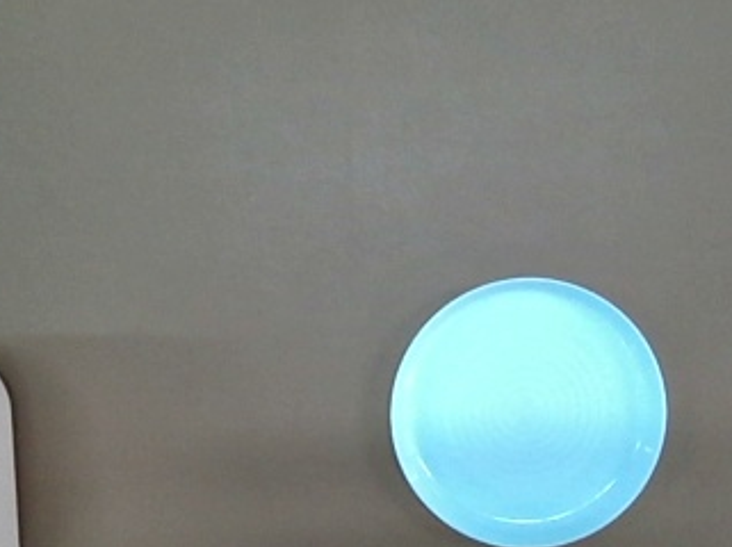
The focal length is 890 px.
Straight-line distance, the surface at x=539, y=411 to the surface at x=495, y=165: 17.0 cm.
The segment joining the surface at x=238, y=377 and the surface at x=299, y=5 has a length of 25.5 cm.
From the viewpoint of this photo, the surface at x=238, y=377 is 61.4 cm away.
Between the surface at x=133, y=545 and the surface at x=516, y=356, the distance is 30.2 cm.
Along the camera's viewing axis, the surface at x=299, y=5 is 61.0 cm out.
